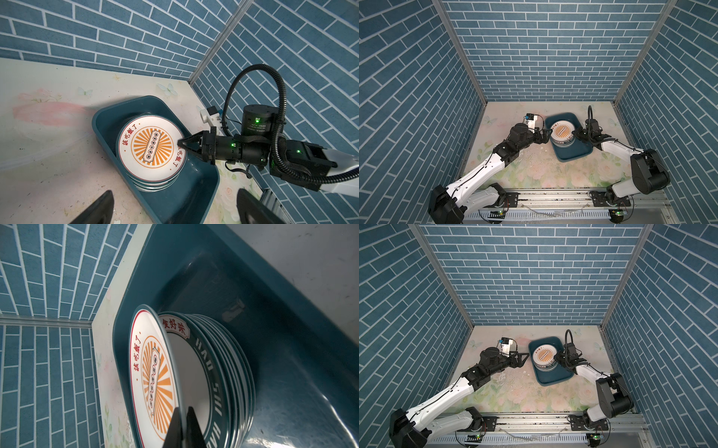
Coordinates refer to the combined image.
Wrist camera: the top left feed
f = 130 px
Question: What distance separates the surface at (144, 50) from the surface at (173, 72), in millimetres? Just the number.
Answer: 237

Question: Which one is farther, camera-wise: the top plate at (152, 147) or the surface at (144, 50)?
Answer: surface at (144, 50)

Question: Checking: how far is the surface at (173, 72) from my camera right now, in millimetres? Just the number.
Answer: 746

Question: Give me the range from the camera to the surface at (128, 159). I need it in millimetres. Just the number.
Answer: 295

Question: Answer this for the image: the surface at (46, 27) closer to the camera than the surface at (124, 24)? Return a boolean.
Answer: True

